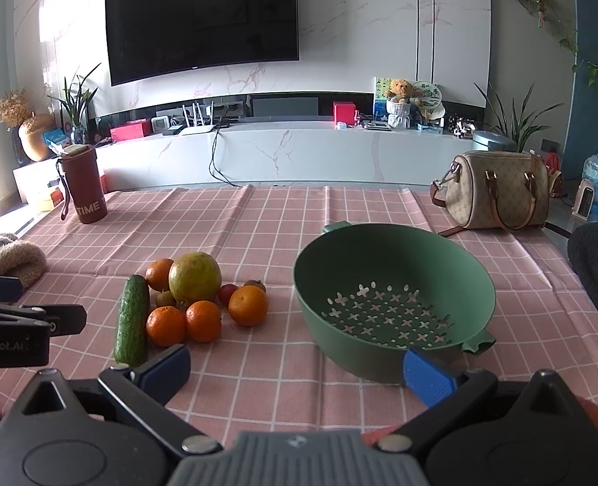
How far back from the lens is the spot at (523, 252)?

Looks like 47 cm.

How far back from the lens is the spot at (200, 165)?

Looks like 183 cm.

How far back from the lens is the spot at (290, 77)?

Looks like 179 cm.

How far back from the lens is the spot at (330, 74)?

Looks like 177 cm.

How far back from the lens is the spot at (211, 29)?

Looks like 155 cm.

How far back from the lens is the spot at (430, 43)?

Looks like 160 cm.

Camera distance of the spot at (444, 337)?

Estimated at 32 cm.

